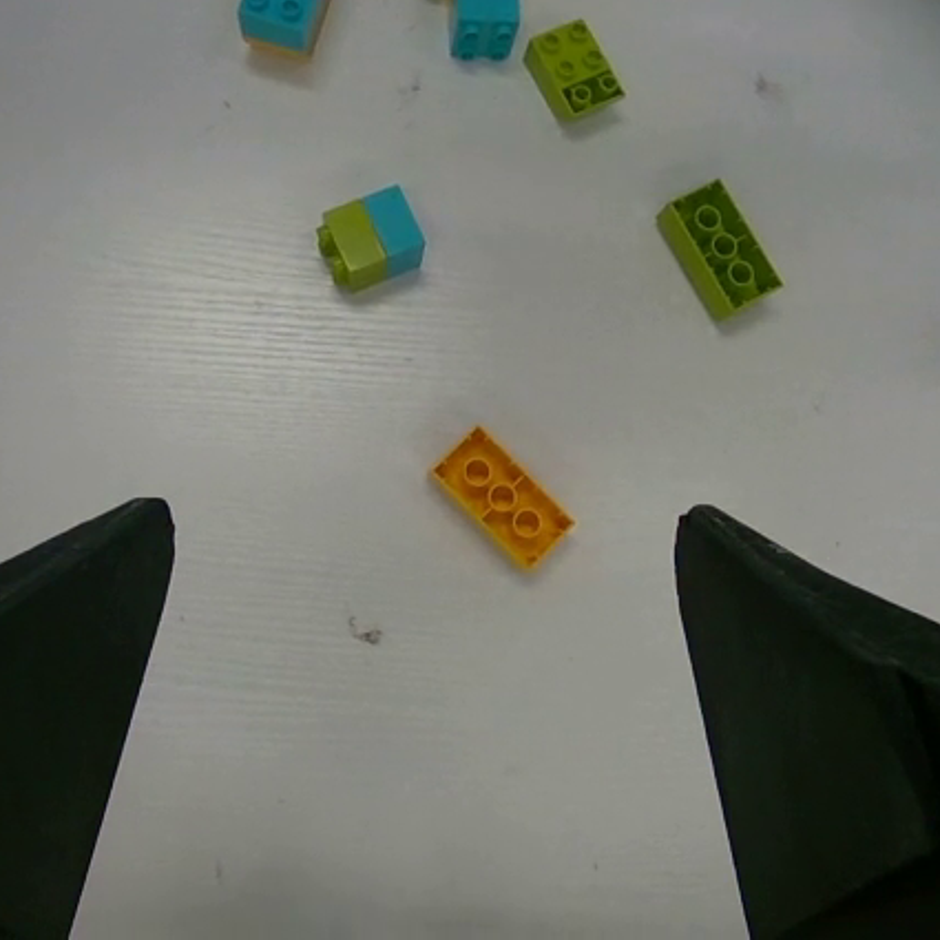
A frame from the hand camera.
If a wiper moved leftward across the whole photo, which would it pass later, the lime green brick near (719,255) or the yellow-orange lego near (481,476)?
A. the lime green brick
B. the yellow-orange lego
B
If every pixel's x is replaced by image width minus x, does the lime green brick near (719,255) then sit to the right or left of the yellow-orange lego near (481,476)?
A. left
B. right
A
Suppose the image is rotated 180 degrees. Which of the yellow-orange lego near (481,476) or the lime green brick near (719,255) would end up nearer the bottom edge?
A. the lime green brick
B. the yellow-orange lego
A
